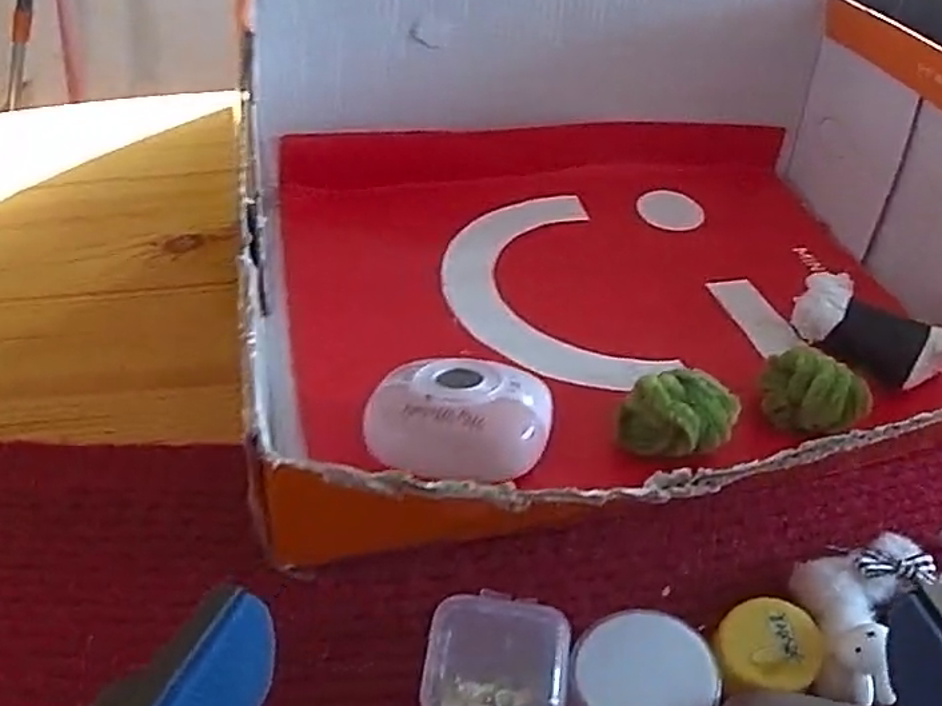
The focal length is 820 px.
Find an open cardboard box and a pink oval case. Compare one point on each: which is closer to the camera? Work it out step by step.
Open cardboard box: pixel (843, 68), depth ≈ 35.7 cm
Pink oval case: pixel (456, 427), depth ≈ 20.3 cm
Compare the depths: 20.3 < 35.7
Closer: pink oval case
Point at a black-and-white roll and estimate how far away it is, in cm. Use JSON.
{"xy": [883, 340], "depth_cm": 27.5}
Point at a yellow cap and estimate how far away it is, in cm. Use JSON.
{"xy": [767, 639], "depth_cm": 19.2}
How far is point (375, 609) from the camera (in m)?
0.195
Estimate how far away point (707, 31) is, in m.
0.354
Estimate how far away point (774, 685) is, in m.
0.183
